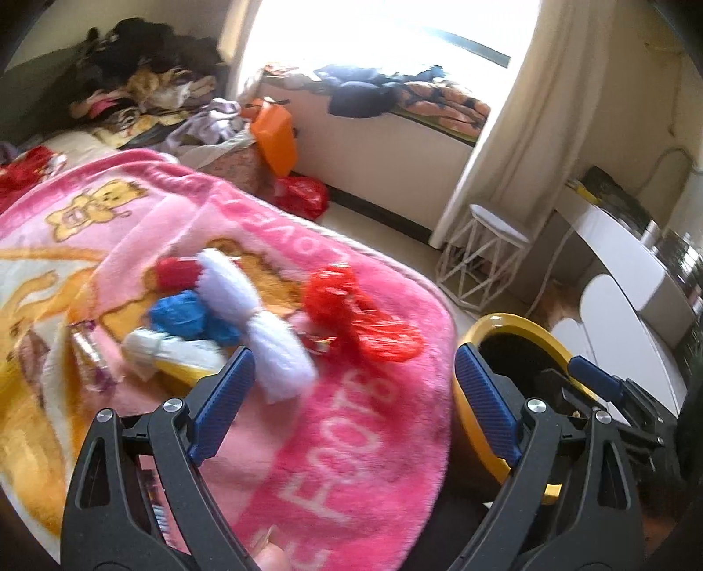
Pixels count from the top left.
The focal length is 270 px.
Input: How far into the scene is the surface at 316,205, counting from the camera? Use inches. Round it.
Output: Somewhere near 55 in.
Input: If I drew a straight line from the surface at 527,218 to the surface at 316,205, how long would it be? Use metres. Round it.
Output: Around 1.12 m.
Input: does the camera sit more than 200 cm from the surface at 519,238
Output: no
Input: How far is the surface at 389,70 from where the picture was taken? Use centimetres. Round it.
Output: Around 117 cm.
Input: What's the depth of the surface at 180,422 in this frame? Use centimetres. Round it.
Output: 6 cm or so.
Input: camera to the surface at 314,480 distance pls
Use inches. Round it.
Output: Roughly 6 in from the viewpoint.
